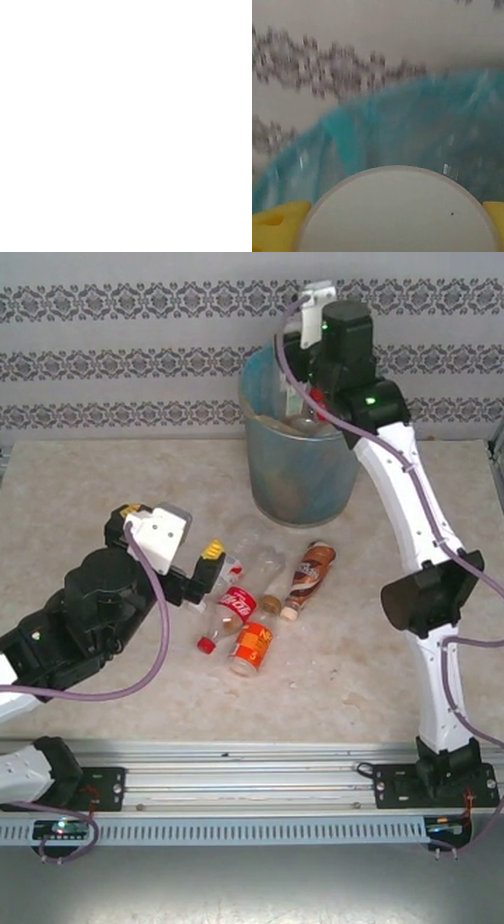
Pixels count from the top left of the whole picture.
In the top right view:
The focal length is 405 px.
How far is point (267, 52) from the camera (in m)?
0.36
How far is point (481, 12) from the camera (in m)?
0.26
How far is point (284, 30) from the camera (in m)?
0.34
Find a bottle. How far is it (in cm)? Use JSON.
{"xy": [393, 239], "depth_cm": 7.9}
